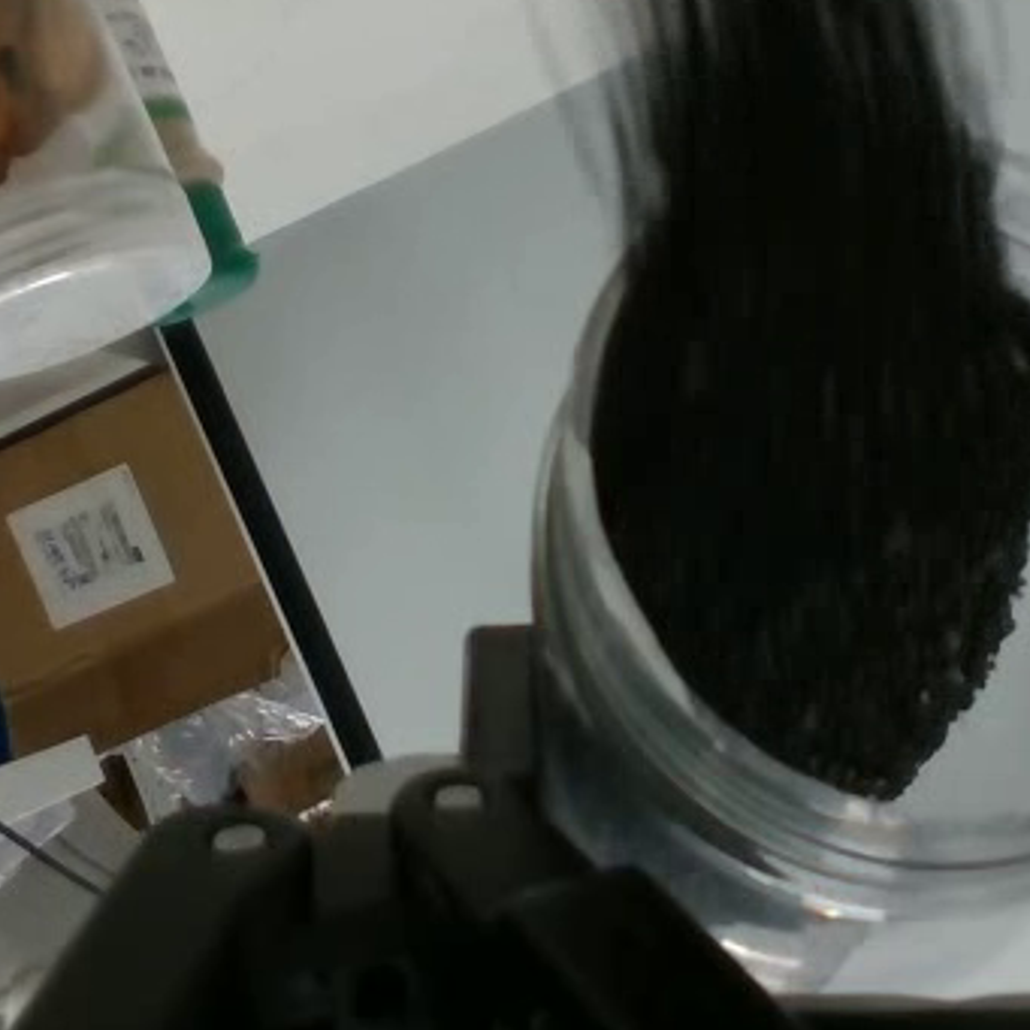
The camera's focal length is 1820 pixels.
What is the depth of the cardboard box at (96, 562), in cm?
137.7
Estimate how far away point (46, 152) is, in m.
0.335
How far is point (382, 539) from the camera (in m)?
0.971
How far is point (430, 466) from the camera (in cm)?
96.1
